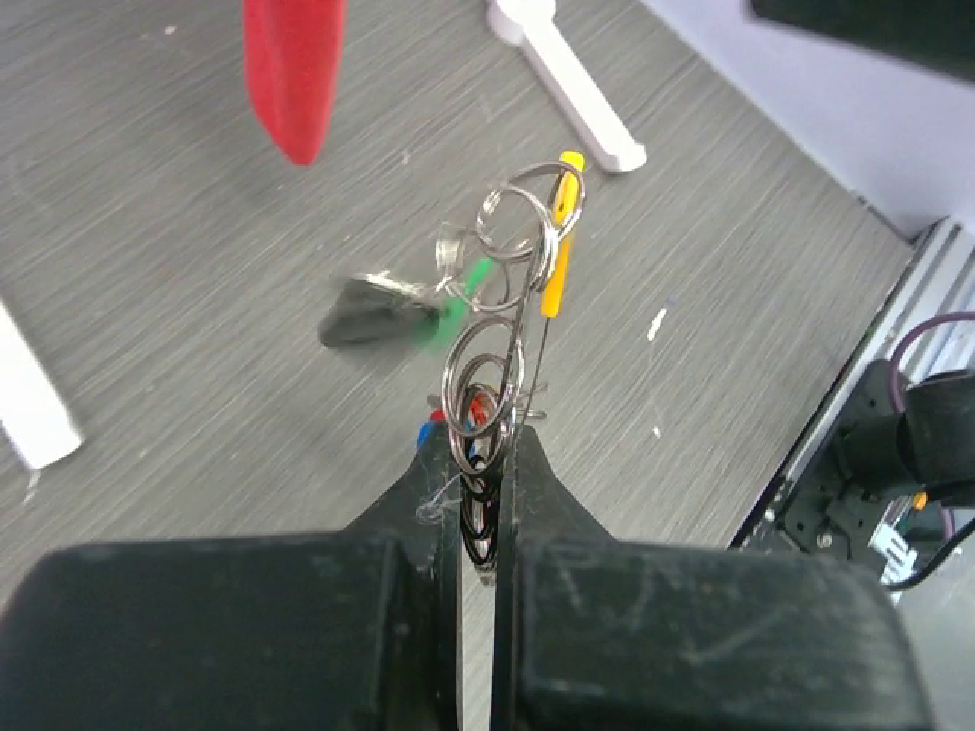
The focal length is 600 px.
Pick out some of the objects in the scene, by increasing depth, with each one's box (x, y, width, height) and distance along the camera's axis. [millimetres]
1. red plastic utensil: [242, 0, 104, 164]; 246 mm
2. white plastic handle: [0, 302, 84, 169]; 343 mm
3. white plastic handle: [488, 0, 159, 174]; 528 mm

